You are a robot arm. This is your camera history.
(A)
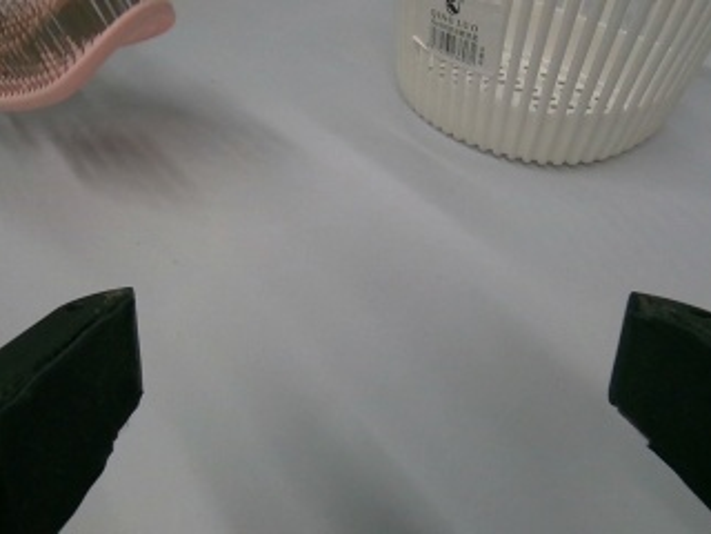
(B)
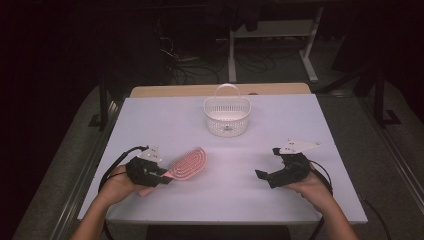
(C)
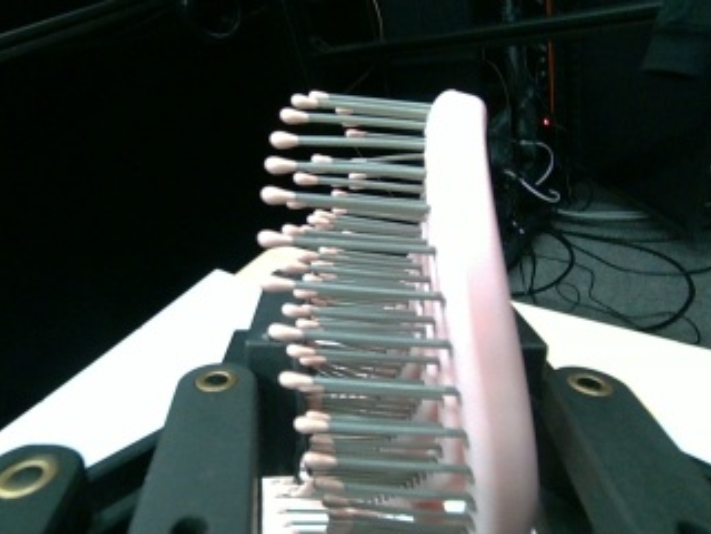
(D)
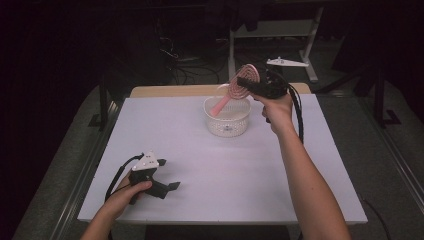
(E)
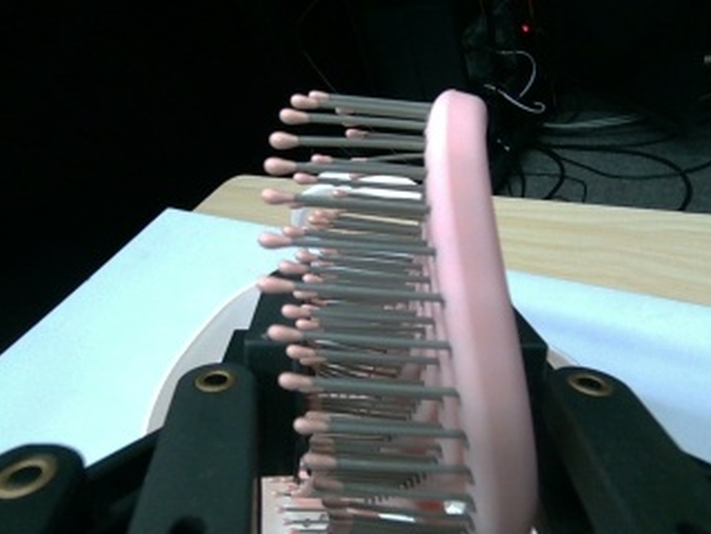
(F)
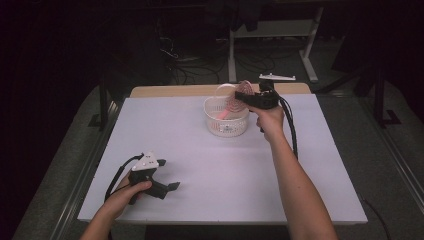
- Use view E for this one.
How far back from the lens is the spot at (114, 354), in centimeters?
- I'd estimate 38.5 cm.
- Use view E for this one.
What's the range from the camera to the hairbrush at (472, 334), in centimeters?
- It's roughly 6.4 cm from the lens.
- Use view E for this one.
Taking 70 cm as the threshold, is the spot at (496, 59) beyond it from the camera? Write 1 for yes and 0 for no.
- 1
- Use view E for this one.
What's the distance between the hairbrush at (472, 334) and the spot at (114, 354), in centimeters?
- Around 39.1 cm, point to point.
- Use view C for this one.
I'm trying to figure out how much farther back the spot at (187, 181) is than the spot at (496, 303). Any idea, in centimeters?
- Approximately 105.6 cm.
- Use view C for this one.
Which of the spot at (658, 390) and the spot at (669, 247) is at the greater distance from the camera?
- Farther: the spot at (669, 247)
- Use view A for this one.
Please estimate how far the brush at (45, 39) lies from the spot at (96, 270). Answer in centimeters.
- 10.2 cm or so.
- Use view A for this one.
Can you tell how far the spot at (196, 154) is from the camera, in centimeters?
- Approximately 26.3 cm.
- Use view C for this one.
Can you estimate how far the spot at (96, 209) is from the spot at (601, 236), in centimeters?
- Estimated: 139.8 cm.
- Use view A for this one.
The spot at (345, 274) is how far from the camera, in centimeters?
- Around 20.6 cm.
